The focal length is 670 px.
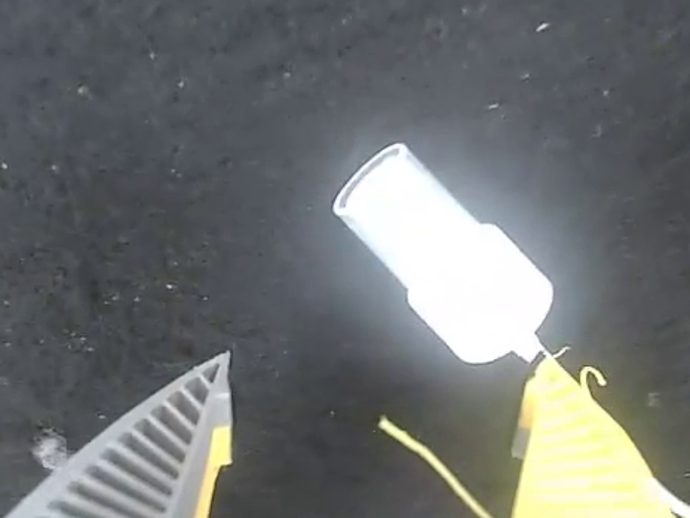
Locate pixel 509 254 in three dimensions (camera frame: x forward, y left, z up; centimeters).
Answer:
(13.7, -3.3, 0.1)

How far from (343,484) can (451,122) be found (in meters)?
0.097

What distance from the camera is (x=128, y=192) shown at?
0.447 ft

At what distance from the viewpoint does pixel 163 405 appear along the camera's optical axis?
11.1cm

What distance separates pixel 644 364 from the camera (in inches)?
5.95

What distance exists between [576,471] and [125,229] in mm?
97

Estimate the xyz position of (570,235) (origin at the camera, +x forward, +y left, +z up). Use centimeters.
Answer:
(13.7, -4.5, 0.5)

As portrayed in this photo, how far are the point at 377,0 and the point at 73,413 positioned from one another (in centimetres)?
11.9

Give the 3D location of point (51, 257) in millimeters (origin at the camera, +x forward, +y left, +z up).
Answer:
(144, 64, 0)

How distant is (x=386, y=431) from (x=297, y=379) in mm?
26

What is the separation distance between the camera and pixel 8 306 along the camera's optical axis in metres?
0.150

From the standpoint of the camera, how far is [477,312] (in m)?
0.137

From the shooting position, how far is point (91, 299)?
148 mm

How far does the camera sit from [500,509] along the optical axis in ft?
0.571

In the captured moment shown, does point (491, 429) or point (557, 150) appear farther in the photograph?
point (491, 429)

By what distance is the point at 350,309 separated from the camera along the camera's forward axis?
14.7cm

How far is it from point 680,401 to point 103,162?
136 millimetres

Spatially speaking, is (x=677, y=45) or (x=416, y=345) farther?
(x=416, y=345)

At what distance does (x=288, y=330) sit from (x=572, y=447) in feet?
0.219

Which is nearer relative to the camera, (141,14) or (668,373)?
(141,14)

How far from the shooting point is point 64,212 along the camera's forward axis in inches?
5.47
